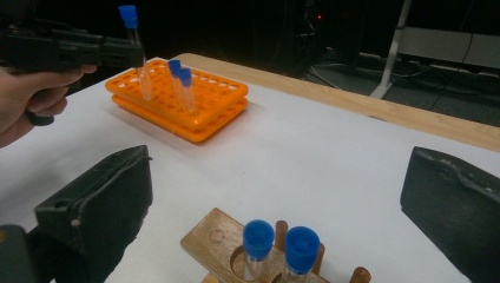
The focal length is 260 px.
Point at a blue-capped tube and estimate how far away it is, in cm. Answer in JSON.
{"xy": [257, 230], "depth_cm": 13.3}
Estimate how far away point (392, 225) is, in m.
0.258
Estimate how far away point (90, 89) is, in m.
0.554
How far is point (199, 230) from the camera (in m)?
0.174
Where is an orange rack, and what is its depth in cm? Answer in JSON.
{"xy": [221, 92], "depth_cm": 40.3}
